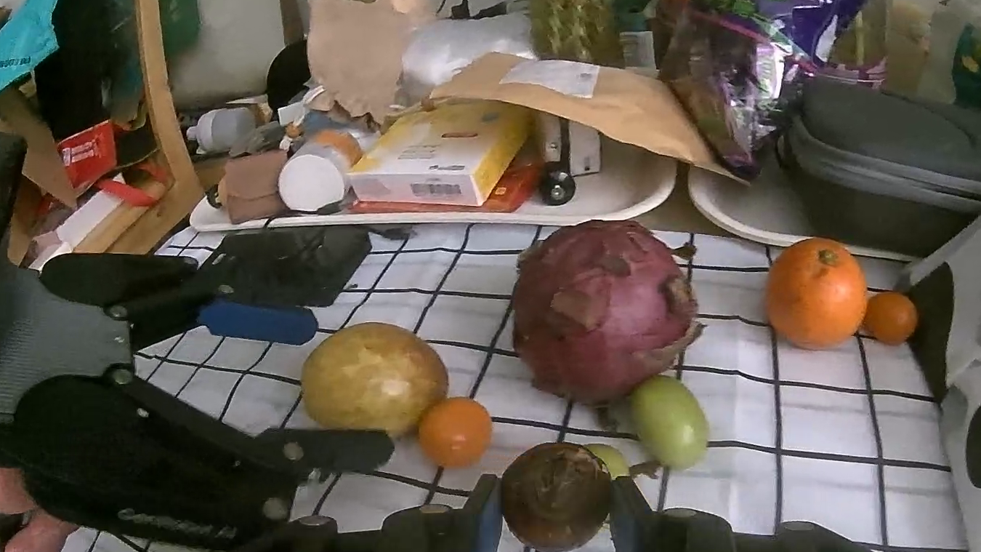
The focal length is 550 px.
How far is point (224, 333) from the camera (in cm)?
20.6
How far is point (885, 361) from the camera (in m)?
0.236
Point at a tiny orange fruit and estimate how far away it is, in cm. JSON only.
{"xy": [891, 317], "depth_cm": 23.6}
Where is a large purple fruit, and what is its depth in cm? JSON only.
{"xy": [602, 317], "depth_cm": 19.7}
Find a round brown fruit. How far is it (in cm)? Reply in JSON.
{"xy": [554, 494], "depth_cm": 13.9}
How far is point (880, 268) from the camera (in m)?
0.269
